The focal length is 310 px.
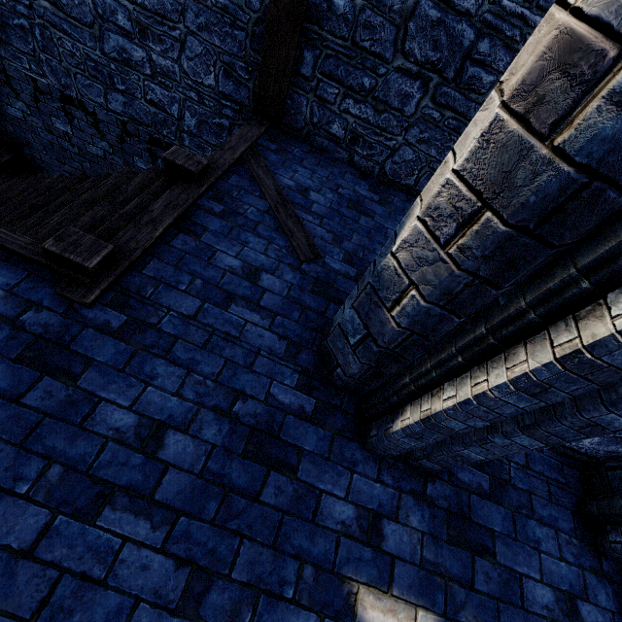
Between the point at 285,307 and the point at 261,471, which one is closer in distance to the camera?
the point at 261,471

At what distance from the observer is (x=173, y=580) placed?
1584 mm

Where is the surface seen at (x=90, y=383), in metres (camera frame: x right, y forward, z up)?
(-1.38, 1.95, -0.45)

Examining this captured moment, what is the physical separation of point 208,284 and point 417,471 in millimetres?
2186

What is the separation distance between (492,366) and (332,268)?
2025 millimetres

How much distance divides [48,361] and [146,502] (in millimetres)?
1070

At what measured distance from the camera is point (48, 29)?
4.28 m

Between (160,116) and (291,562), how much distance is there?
5.73 metres

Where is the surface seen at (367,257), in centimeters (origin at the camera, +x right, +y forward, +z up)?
(63, 344, 60)

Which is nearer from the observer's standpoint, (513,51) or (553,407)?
(553,407)

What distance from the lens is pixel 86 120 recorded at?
204 inches

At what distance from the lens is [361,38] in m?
3.38

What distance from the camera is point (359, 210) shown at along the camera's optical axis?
12.7ft

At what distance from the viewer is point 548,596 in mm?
2100

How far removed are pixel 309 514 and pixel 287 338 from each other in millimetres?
1225

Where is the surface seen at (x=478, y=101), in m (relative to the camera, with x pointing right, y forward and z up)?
(1.88, 3.48, 2.35)

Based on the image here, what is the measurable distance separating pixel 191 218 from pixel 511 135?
2.64 metres

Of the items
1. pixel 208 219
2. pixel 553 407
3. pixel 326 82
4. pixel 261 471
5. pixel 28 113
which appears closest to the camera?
pixel 553 407

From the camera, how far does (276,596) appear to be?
1.67m

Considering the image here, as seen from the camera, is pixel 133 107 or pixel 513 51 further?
pixel 133 107

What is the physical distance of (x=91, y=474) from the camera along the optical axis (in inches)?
67.4

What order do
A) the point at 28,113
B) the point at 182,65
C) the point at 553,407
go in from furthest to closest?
the point at 28,113
the point at 182,65
the point at 553,407

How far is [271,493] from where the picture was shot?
75.9 inches
